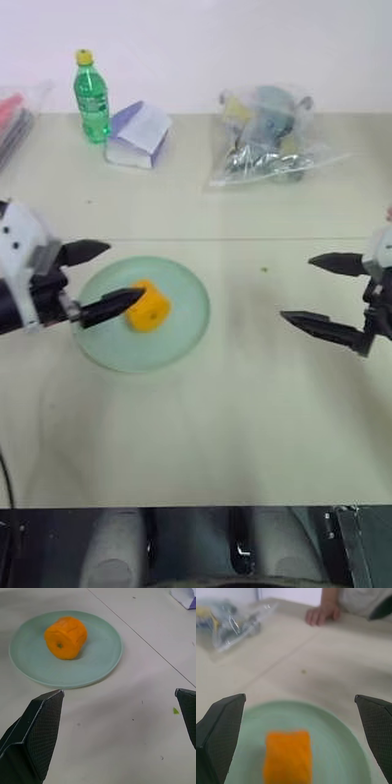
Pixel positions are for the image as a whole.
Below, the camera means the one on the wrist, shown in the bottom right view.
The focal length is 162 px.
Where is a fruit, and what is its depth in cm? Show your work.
Position in the image: (287, 755)
Edges: (265, 757), (312, 757)
Apparent size = 312 - 265 = 47 px
Actual size ≈ 4.8 cm
Depth = focal length * actual size / apparent size = 162 * 4.8 / 47 = 16.5 cm
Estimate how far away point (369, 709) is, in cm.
8.8
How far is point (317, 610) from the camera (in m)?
0.572
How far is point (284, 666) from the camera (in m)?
0.371
